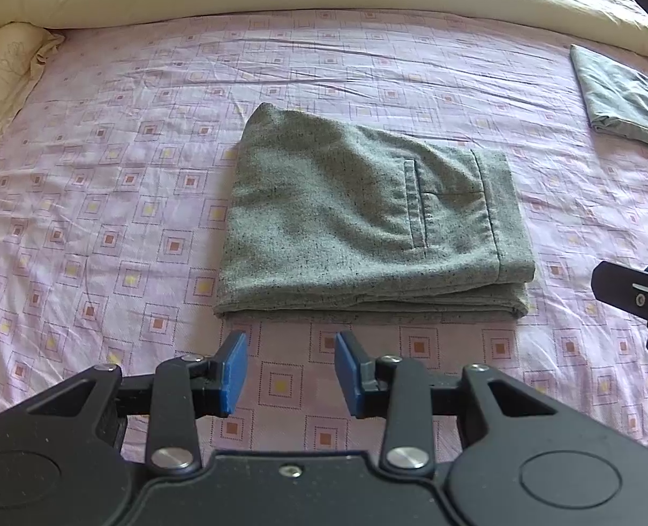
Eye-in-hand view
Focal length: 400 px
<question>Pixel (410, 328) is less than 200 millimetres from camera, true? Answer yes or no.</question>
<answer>no</answer>
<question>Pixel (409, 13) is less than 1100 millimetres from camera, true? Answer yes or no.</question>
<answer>yes</answer>
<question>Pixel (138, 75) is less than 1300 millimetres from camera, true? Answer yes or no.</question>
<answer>yes</answer>
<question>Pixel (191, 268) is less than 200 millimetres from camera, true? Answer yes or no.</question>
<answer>no</answer>
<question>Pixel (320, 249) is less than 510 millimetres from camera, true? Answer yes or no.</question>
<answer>yes</answer>
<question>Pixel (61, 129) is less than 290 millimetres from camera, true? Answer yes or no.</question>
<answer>no</answer>
